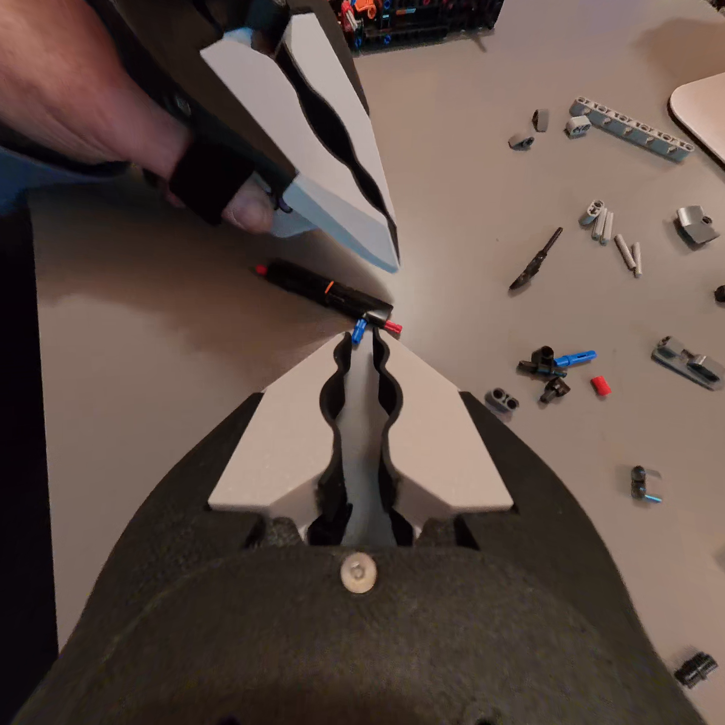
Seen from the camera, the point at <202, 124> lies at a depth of 10 cm.
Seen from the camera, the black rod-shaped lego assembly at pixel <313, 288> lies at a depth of 17 cm.
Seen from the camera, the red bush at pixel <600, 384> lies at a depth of 16 cm.
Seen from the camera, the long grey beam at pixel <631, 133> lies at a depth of 22 cm.
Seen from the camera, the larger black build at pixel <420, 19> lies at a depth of 24 cm.
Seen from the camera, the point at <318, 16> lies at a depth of 12 cm.
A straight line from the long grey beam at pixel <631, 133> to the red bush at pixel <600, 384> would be 20 cm long.
